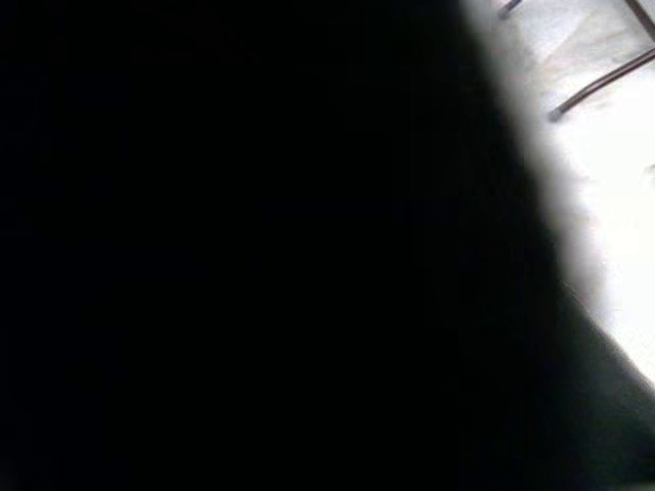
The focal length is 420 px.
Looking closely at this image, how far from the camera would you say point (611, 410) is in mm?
111

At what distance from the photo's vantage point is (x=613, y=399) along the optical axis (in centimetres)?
11.3

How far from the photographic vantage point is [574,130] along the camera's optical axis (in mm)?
913

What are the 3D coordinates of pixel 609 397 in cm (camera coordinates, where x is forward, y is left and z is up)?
(11.4, -7.9, -4.4)

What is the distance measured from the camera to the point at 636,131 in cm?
86.8

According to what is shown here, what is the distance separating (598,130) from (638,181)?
0.460 feet

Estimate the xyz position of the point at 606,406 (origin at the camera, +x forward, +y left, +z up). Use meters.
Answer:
(0.112, -0.076, -0.046)

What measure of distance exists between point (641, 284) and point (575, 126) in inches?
14.37

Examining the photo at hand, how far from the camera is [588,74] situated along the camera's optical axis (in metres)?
0.949

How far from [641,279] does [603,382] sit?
83.4cm

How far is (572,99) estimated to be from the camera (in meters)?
0.933

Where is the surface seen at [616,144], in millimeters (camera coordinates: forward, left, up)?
(868, -613, 196)

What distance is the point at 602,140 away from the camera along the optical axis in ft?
2.886

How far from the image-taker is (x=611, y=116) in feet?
2.938

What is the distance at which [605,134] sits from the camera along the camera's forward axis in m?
0.884
